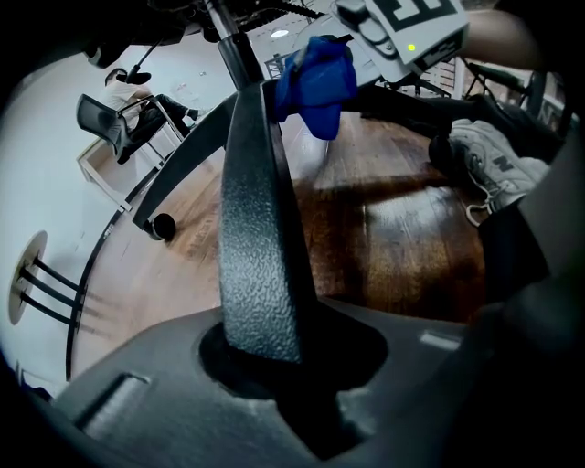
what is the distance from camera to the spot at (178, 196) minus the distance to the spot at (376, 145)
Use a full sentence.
From the viewpoint, the spot at (178, 196) is farther than the spot at (376, 145) by approximately 0.155 meters.
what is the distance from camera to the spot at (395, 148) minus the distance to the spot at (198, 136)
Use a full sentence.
From the viewpoint, the spot at (395, 148) is farther than the spot at (198, 136) by approximately 0.079 meters.
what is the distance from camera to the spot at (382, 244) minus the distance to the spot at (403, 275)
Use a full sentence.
From the viewpoint, the spot at (382, 244) is farther than the spot at (403, 275) by approximately 0.025 meters.
